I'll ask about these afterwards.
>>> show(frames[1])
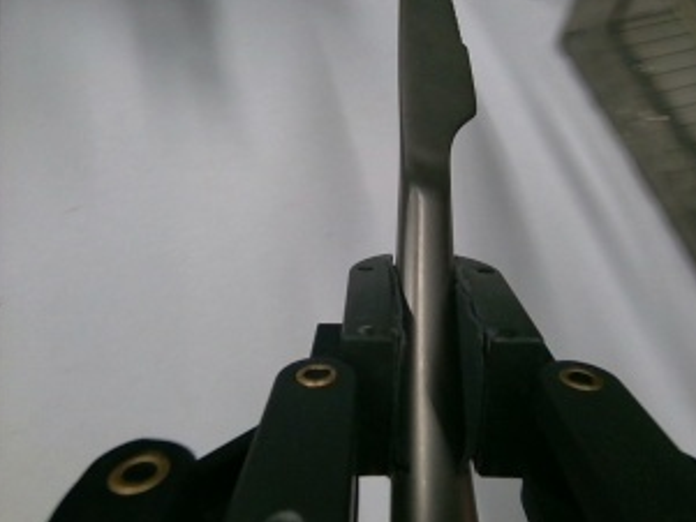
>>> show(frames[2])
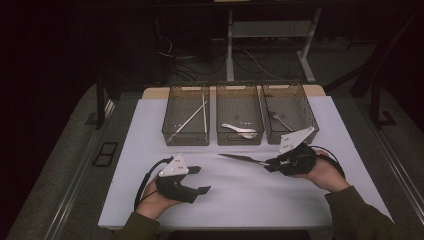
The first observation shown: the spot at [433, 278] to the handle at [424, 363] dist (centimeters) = 2.2
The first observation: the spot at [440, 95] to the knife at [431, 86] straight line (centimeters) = 0.4
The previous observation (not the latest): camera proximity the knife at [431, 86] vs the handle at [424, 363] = handle
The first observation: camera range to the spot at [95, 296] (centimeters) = 19.5
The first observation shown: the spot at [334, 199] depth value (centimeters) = 20.8
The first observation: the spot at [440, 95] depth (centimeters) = 13.6
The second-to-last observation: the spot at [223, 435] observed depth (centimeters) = 17.2
